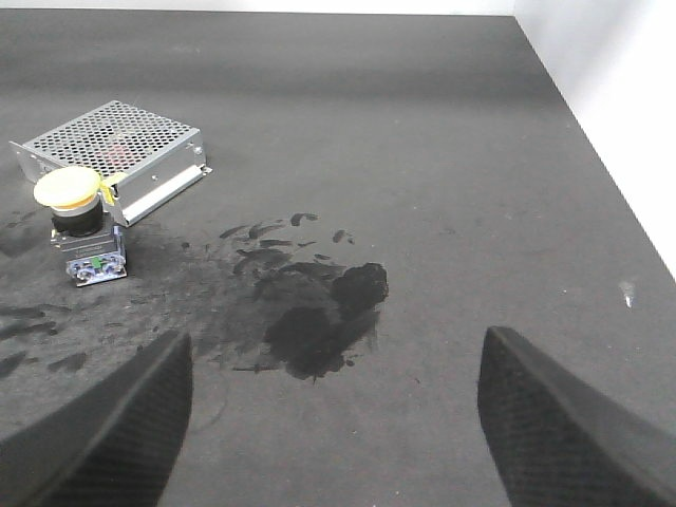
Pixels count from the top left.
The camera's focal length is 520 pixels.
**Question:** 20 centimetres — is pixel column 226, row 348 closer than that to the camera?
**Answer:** Nope

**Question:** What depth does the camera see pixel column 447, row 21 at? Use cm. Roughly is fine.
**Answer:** It's roughly 79 centimetres from the lens.

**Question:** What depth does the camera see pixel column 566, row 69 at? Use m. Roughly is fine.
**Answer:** Maybe 0.58 metres.

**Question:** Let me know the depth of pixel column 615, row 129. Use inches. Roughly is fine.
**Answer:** Somewhere near 18 inches.

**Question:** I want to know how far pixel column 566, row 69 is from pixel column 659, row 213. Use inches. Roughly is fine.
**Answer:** About 10 inches.

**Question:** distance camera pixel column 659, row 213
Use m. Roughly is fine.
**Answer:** That's 0.39 metres.

